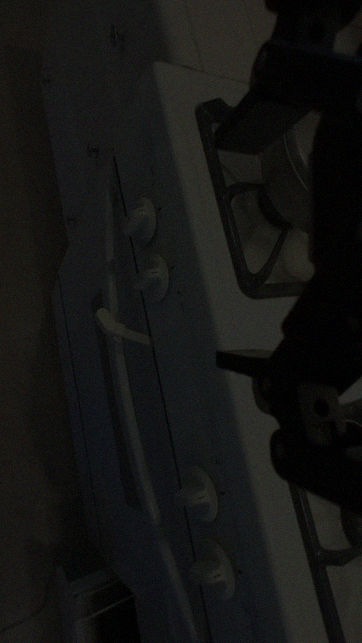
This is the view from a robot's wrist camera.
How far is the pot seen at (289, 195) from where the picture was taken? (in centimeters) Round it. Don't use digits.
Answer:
forty-one centimetres
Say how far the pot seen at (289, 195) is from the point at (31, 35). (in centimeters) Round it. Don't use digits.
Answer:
one hundred sixty-one centimetres
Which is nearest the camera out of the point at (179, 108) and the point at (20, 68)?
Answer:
the point at (179, 108)
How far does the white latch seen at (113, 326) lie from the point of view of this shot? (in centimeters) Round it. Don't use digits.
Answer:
forty-six centimetres
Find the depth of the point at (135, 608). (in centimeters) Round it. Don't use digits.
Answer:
seventy-five centimetres
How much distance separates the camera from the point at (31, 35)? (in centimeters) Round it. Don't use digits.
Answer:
one hundred forty-six centimetres
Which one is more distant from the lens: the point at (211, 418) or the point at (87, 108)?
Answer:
the point at (87, 108)
